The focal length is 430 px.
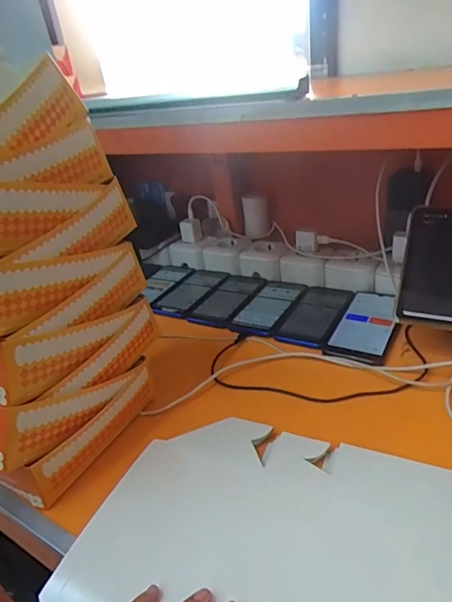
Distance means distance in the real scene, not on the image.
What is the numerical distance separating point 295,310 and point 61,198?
0.397 metres

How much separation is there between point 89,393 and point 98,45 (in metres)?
0.949

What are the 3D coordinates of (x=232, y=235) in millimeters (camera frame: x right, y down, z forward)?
(14, -130, 861)

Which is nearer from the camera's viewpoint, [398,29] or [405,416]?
[405,416]

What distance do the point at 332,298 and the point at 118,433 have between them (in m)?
0.393

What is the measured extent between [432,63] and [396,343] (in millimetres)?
429

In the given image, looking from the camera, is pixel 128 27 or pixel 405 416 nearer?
pixel 405 416

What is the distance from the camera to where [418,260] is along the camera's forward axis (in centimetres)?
55.2

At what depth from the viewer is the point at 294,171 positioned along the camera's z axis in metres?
0.811

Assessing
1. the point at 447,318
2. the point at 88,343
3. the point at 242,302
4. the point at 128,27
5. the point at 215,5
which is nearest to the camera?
the point at 88,343

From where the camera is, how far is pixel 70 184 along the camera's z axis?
39.4cm

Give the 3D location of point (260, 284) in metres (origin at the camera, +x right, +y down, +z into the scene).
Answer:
(0.061, -0.030, 0.759)

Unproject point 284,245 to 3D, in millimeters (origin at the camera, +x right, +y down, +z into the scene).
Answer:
(111, -104, 814)

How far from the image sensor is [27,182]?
0.353 meters

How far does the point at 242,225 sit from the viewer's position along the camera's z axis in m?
0.886

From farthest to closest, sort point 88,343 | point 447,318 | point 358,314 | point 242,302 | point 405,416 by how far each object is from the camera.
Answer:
point 242,302 → point 358,314 → point 447,318 → point 405,416 → point 88,343

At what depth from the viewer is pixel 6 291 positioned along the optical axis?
340 millimetres

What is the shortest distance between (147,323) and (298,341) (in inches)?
8.81

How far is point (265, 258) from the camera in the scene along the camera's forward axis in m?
0.776

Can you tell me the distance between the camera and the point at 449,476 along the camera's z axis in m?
0.379

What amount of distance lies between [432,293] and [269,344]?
222mm

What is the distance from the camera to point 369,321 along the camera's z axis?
609mm

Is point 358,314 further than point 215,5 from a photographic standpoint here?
No
